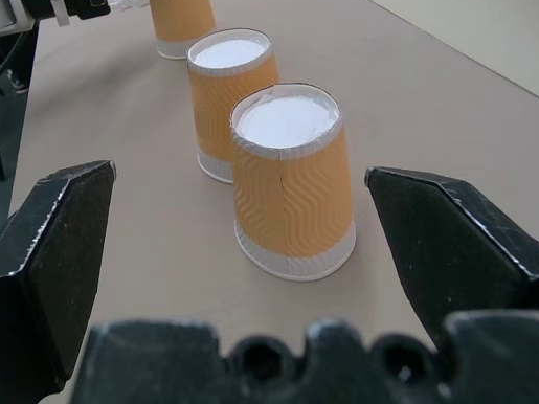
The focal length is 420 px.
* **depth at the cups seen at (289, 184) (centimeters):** 18.7
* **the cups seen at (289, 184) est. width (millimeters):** 57
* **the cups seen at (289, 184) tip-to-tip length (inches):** 4.1
